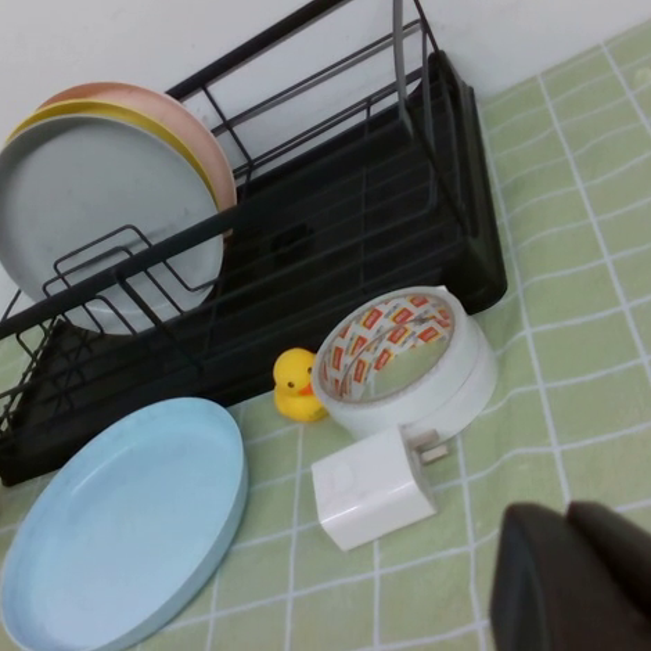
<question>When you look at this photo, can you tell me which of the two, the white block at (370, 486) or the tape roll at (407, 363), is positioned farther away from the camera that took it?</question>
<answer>tape roll</answer>
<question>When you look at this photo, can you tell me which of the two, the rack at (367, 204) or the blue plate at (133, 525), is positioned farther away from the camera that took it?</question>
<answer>rack</answer>
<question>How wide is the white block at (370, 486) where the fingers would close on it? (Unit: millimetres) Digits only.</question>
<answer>55</answer>
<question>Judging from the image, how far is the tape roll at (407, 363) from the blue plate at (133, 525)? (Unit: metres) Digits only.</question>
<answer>0.194</answer>
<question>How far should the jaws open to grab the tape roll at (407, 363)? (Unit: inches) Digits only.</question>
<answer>3.7</answer>
